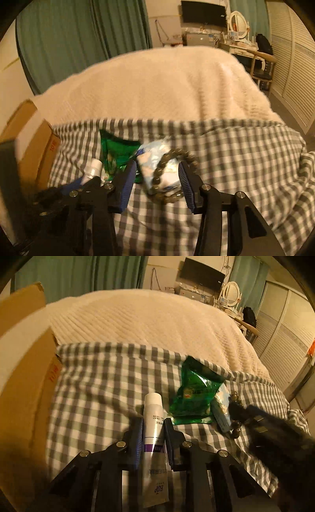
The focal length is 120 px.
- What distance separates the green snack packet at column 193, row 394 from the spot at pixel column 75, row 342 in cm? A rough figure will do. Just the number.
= 21
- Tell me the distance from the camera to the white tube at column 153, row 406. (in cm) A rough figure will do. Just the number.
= 12
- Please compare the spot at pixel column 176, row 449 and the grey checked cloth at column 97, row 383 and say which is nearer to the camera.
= spot at pixel column 176, row 449
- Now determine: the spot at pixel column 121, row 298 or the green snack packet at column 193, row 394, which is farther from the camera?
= spot at pixel column 121, row 298
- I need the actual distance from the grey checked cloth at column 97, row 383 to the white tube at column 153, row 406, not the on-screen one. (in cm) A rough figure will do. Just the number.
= 8
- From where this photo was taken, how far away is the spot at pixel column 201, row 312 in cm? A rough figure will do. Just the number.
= 31
